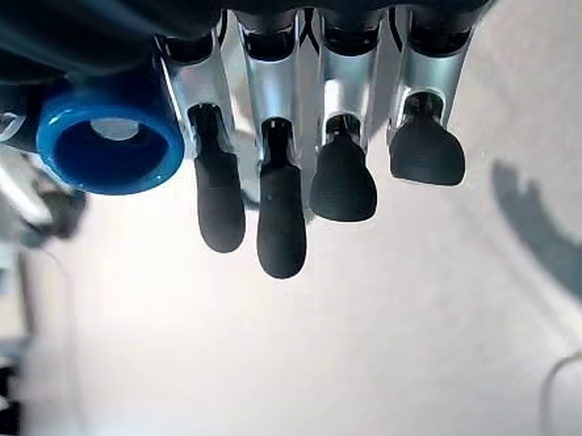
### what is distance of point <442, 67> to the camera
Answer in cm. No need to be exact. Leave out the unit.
13

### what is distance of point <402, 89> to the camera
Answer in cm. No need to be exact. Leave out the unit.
14

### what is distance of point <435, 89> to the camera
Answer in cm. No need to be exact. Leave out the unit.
14

